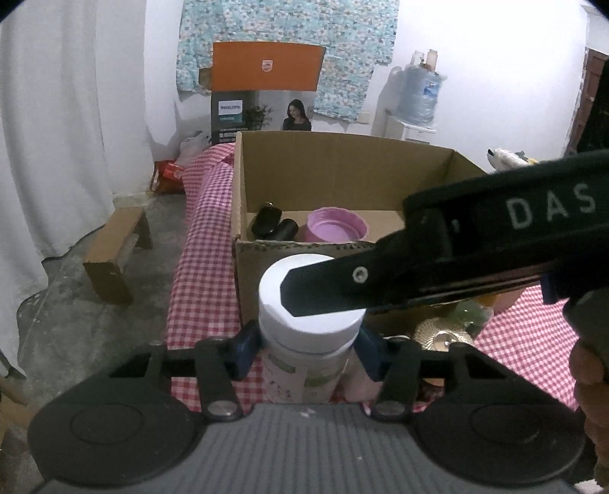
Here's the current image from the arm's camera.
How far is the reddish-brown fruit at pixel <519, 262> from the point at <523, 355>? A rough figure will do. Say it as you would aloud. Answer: No reddish-brown fruit in view.
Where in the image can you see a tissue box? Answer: Not visible.
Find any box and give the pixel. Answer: <342, 167>
